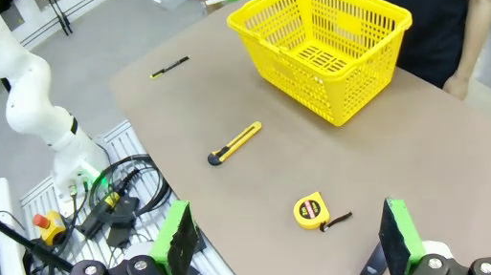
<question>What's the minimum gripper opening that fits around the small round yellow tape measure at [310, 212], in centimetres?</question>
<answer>5.8</answer>
